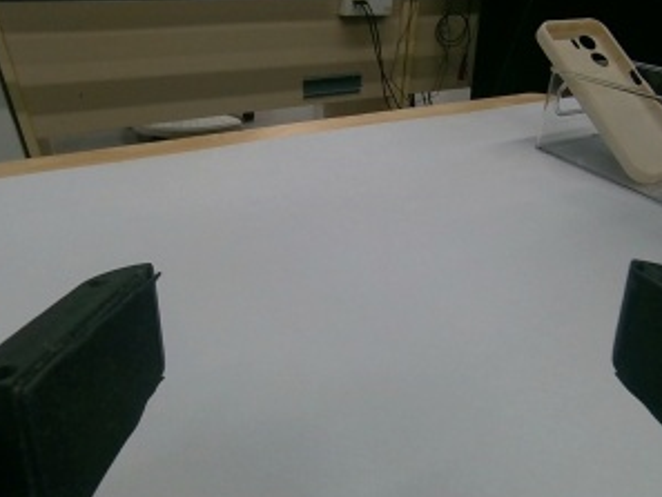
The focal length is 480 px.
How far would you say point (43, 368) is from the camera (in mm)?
58

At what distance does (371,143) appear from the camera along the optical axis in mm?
450

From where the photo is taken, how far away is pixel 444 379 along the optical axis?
0.205 m

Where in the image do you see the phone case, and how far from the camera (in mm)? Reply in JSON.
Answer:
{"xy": [618, 96], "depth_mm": 413}

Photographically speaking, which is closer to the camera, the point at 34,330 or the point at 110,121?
the point at 34,330

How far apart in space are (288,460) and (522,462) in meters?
0.084

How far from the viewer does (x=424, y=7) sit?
1.580m

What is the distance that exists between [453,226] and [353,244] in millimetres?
72

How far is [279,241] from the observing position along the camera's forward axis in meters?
0.299

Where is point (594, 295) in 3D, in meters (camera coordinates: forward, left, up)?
(0.258, -0.142, -0.025)

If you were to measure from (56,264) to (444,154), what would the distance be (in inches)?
12.44

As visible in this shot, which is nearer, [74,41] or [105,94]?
[74,41]

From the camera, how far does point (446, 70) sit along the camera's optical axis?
5.731 feet

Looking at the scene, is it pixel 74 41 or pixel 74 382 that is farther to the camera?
pixel 74 41

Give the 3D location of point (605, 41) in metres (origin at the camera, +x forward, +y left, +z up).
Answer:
(0.444, -0.255, 0.193)

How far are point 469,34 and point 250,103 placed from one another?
828 mm

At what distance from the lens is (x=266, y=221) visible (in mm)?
321

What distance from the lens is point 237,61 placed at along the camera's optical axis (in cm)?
141.8
